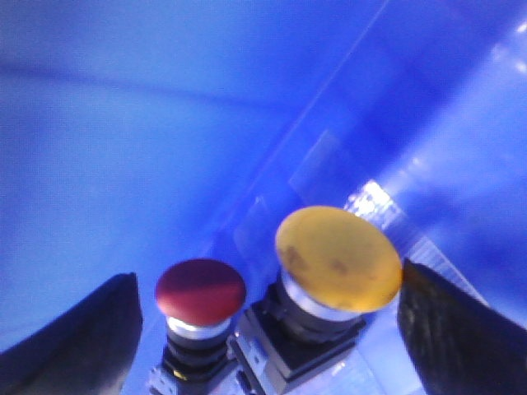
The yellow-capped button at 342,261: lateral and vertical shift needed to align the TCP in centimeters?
right 2.1 / up 0.9

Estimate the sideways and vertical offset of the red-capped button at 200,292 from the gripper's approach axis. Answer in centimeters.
left 2.9 / down 3.0

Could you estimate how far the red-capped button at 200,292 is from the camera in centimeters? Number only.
17.1

